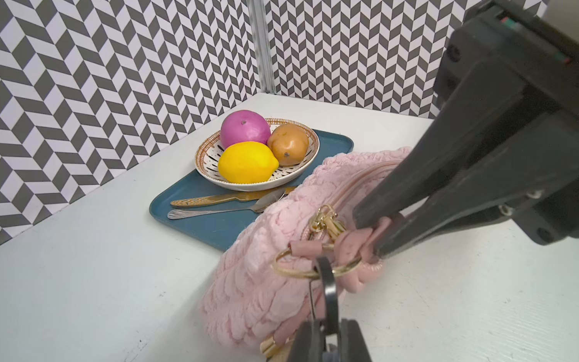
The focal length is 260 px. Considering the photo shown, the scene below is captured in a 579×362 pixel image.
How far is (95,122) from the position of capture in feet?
1.414

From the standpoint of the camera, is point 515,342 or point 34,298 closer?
point 515,342

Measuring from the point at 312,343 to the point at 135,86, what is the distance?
51.6 cm

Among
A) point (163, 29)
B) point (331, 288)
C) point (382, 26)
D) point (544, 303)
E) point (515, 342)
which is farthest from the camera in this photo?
point (382, 26)

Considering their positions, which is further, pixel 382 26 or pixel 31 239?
pixel 382 26

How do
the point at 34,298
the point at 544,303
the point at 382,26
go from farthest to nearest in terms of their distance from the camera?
the point at 382,26 > the point at 34,298 > the point at 544,303

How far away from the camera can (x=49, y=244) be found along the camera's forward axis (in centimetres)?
36.0

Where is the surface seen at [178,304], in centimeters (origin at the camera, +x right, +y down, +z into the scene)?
(-11.2, 11.8, 27.3)

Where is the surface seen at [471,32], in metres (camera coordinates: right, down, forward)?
(0.078, -0.059, 0.104)

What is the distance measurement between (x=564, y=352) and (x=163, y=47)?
2.162 feet

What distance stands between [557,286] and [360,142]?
0.317 m

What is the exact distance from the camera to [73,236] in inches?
14.37

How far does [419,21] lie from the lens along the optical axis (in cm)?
51.0

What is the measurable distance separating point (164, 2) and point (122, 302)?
46.3cm

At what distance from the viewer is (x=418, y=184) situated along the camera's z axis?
0.109 meters

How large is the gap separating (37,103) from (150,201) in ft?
0.611

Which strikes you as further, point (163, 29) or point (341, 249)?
point (163, 29)

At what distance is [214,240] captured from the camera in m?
0.325

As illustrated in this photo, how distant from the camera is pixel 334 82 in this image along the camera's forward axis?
0.668 metres

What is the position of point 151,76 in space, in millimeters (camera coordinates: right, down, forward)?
(-248, -178, 486)

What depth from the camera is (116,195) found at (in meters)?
0.426

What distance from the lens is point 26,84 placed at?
1.181ft

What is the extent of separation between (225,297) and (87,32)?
0.433 metres
